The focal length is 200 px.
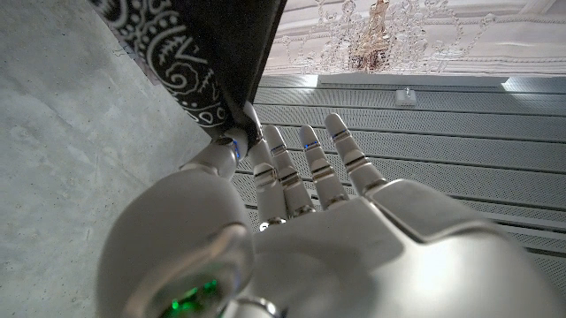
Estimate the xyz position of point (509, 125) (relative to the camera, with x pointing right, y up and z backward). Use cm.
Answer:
(140.4, 21.5, -119.7)

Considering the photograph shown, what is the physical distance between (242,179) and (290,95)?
79.1cm

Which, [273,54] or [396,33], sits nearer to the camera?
[396,33]

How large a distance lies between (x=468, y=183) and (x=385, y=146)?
435 millimetres

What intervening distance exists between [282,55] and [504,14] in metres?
0.390

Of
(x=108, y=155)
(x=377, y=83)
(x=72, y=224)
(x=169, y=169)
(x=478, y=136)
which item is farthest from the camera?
(x=377, y=83)

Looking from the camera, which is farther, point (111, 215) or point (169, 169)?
point (169, 169)

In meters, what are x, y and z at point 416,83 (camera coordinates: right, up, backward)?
(1.047, 0.563, -1.491)

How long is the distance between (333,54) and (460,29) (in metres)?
0.224

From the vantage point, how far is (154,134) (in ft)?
2.992

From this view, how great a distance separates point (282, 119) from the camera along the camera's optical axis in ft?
4.809

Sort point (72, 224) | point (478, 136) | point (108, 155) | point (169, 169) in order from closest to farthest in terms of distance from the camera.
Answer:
1. point (72, 224)
2. point (108, 155)
3. point (169, 169)
4. point (478, 136)

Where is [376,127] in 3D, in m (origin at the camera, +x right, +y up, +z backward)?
(0.654, 0.226, -1.321)

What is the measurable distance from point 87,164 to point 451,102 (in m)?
1.993

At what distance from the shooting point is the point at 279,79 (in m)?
1.728

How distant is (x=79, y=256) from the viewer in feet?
2.138

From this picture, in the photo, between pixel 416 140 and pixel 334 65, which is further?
pixel 416 140

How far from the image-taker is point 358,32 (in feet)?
1.305

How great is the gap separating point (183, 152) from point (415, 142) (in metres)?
1.392

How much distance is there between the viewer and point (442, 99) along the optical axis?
1.381 metres

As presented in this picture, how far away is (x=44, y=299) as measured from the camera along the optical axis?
0.577m

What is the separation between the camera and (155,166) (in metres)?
0.930

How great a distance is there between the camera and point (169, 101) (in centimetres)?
98.4
